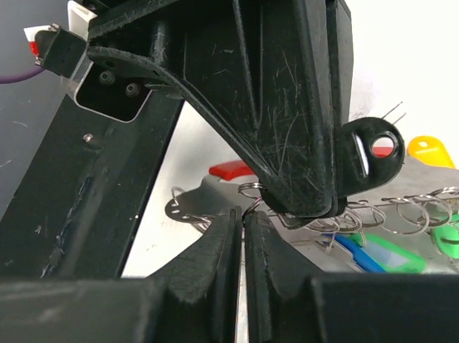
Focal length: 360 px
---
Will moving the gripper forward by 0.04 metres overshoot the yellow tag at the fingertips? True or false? false
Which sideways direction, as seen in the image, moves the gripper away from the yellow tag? left
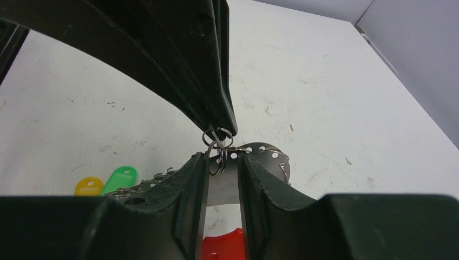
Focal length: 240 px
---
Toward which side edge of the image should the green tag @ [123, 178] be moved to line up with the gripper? right
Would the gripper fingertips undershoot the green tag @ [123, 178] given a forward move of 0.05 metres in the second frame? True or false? false
